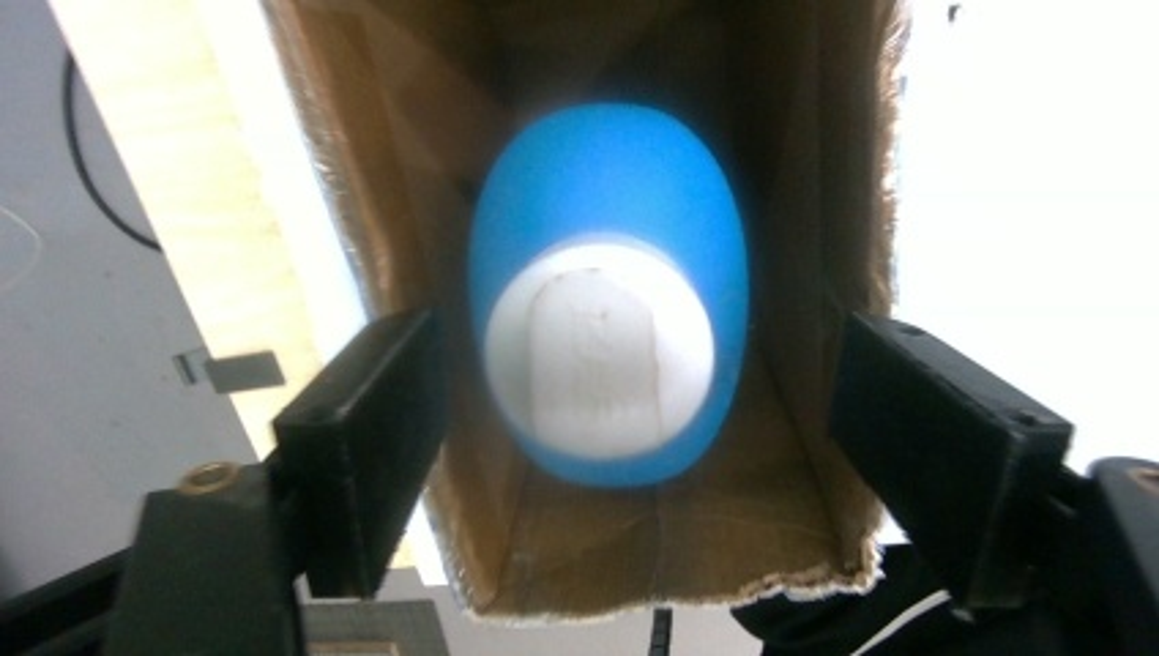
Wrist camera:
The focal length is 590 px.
Input: width of the white cap?
Output: 3 centimeters.
Input: Give the 3D distance separating the blue bottle near [610, 266] and the white cap near [597, 348].
Output: 1 centimeter.
Input: So which is further, the blue bottle or the box?
Output: The box.
